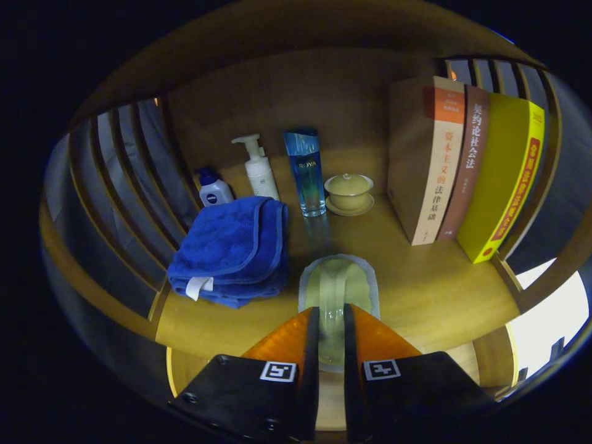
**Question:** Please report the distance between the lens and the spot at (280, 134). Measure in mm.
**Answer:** ~339 mm.

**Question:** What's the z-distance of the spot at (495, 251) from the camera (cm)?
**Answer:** ~19 cm.

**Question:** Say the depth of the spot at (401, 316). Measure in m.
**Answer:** ~0.19 m.

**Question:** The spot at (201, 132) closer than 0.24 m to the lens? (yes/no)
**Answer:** No.

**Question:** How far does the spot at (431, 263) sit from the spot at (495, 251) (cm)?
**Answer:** ~12 cm.

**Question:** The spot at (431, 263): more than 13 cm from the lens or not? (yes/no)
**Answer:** Yes.

